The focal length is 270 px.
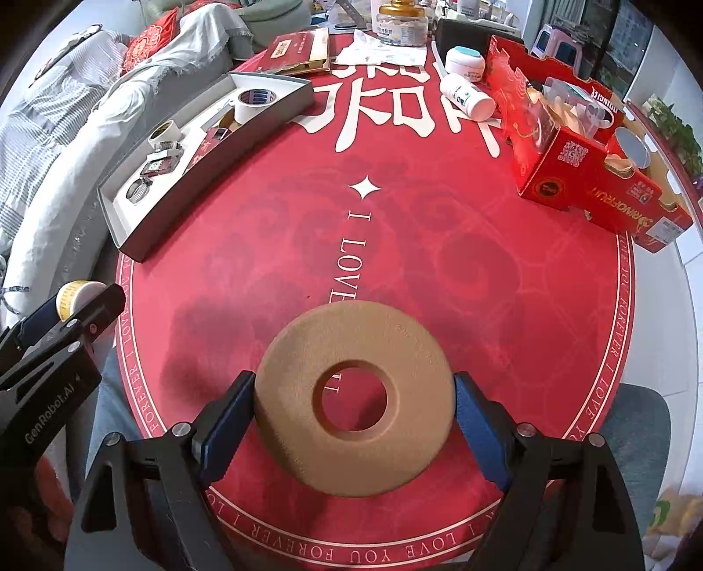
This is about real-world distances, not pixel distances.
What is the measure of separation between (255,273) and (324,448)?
151 millimetres

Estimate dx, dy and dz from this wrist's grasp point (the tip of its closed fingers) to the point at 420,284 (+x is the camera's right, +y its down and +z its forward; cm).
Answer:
(4.6, -4.8, 6.1)

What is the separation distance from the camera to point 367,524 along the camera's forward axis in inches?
5.49

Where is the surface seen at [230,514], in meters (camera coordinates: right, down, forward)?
(-0.095, 0.165, 0.144)

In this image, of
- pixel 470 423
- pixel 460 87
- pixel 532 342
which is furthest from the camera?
pixel 460 87

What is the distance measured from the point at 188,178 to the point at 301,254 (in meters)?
0.151

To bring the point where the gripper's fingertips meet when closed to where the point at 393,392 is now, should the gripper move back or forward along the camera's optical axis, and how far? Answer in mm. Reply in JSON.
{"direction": "back", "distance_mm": 27}

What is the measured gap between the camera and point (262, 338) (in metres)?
0.186

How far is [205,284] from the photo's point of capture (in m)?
0.204

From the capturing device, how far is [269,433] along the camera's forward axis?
0.095m

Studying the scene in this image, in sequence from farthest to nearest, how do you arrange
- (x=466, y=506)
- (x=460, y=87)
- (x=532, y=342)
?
(x=460, y=87) > (x=532, y=342) > (x=466, y=506)

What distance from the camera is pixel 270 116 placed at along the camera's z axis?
0.786 ft

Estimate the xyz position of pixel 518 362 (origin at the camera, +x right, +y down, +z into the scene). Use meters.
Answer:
(0.118, 0.045, 0.167)

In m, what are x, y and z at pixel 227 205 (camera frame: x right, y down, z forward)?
(-0.122, -0.092, 0.229)

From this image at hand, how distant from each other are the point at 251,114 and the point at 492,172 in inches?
10.39

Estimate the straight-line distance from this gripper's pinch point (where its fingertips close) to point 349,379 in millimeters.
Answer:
47

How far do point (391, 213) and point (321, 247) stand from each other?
64mm

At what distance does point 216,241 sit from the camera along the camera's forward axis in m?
0.217

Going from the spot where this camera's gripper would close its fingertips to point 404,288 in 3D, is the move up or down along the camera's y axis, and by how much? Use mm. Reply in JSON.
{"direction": "up", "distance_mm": 45}

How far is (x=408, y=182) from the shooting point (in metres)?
0.221

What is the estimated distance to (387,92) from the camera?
0.913 ft

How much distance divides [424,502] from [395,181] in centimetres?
25.6

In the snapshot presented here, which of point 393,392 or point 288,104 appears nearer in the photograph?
point 393,392

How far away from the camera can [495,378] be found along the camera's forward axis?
6.50 inches

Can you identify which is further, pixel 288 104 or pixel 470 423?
pixel 288 104

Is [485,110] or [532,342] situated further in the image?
[485,110]

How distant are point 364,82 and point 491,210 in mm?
265
